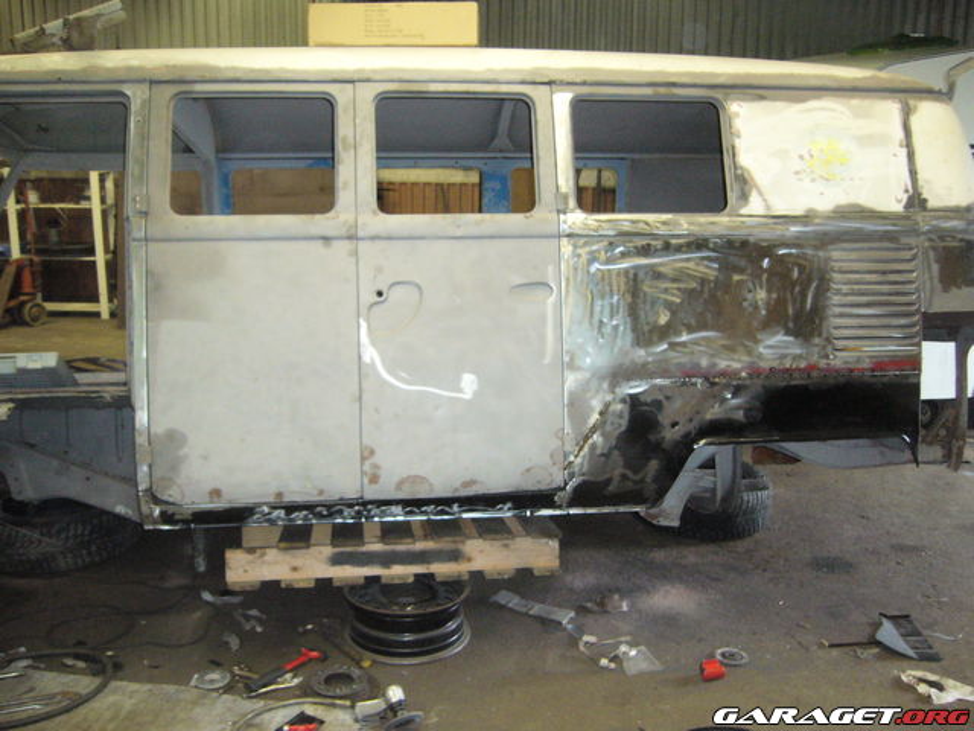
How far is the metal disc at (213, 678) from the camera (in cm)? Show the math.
Edges: (190, 680), (231, 680)
True span across the line of sight ≈ 12.0 cm
Span in pixels = 231 − 190 = 41 px
Focal length ≈ 990 px
Depth = focal length × true span ÷ span in pixels = 990 × 12.0 ÷ 41 = 289.8 cm
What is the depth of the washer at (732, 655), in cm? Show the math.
Edges: (715, 656), (748, 657)
True span across the line of sight ≈ 10.0 cm
Span in pixels = √((748 − 715)² + (657 − 656)²) = 33 px
Depth = focal length × true span ÷ span in pixels = 990 × 10.0 ÷ 33 = 300.0 cm
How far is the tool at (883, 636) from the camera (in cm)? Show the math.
Edges: (823, 643), (941, 659)
True span across the line of sight ≈ 37.2 cm
Span in pixels = √((941 − 823)² + (659 − 643)²) = 119 px
Depth = focal length × true span ÷ span in pixels = 990 × 37.2 ÷ 119 = 309.5 cm
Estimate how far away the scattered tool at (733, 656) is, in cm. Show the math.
Edges: (714, 656), (748, 656)
True span across the line of sight ≈ 10.3 cm
Span in pixels = 748 − 714 = 34 px
Depth = focal length × true span ÷ span in pixels = 990 × 10.3 ÷ 34 = 299.9 cm
